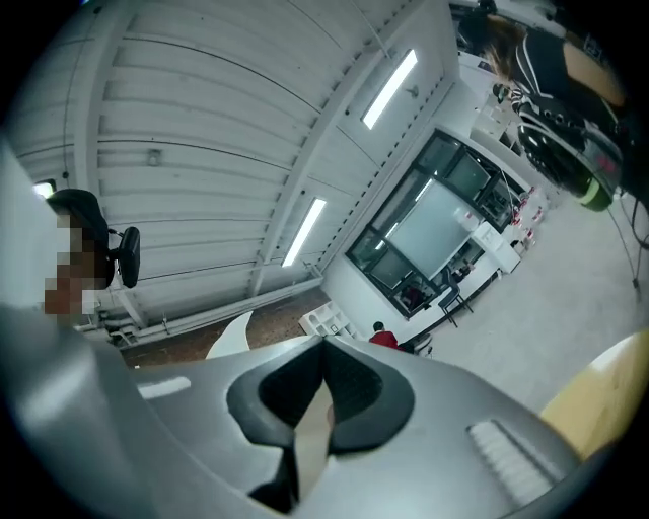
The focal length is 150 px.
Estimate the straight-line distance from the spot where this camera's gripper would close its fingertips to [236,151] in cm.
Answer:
167.1

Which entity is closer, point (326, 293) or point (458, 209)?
point (458, 209)

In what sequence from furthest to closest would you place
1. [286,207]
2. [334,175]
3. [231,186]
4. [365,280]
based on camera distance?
[365,280], [334,175], [286,207], [231,186]

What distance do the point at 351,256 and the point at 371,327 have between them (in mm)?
1805

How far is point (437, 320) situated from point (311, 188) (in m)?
3.216

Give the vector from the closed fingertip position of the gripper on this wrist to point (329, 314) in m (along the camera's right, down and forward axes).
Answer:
(0.130, 1.158, 3.190)

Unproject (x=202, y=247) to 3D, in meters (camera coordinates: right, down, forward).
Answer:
(-1.492, -0.154, 1.601)

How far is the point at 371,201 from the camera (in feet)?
9.727

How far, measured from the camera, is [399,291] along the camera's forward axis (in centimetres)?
320.6

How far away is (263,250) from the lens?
2.264 meters

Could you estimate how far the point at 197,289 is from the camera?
1.957 m

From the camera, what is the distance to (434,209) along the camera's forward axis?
2558 millimetres

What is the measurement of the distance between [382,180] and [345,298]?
2785 mm

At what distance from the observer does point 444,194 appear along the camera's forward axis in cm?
238.3

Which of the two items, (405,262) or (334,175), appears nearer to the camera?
(334,175)

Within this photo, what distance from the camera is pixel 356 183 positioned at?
2581 mm

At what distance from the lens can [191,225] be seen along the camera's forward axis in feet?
4.344

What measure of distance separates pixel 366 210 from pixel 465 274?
2.287 m

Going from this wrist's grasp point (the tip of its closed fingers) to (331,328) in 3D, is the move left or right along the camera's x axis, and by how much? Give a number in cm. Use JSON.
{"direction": "right", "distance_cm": 17.0}

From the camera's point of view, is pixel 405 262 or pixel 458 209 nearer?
pixel 458 209

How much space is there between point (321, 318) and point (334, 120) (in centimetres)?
326.2

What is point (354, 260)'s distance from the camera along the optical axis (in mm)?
3869

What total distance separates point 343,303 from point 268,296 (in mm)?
1877

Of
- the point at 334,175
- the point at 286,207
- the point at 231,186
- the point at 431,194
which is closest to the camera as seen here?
the point at 231,186

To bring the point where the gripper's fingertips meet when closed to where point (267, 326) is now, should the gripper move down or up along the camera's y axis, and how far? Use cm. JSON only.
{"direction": "down", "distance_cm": 120.6}

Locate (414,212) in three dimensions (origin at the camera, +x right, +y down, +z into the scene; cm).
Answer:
(187.4, -99.3, 282.7)

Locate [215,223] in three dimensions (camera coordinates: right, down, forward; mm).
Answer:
(-1233, -421, 1518)
